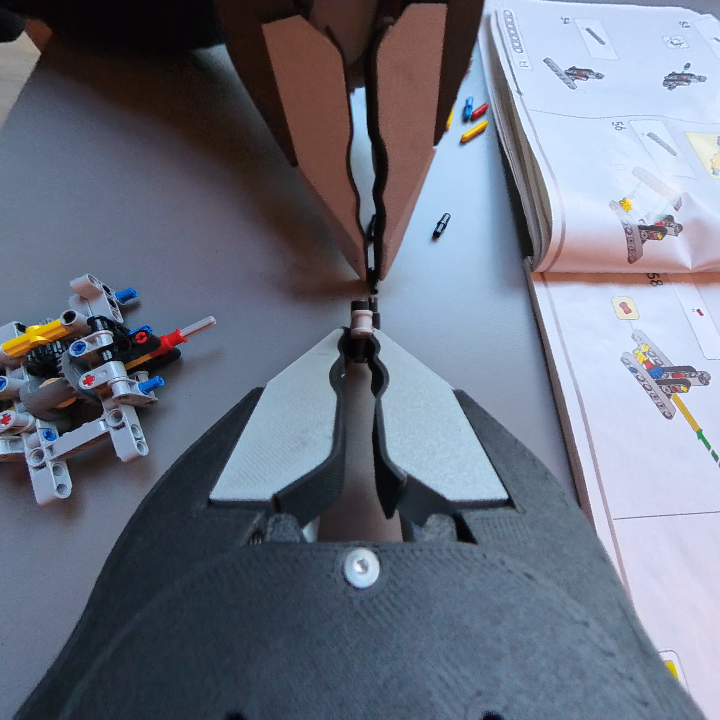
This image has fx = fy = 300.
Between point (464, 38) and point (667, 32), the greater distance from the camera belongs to point (667, 32).
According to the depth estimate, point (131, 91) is 20.5 cm from the camera.
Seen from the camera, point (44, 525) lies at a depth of 13.0 cm.
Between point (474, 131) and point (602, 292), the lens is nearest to point (602, 292).
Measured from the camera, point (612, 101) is 20.9 cm away.
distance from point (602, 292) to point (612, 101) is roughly 14.9 cm
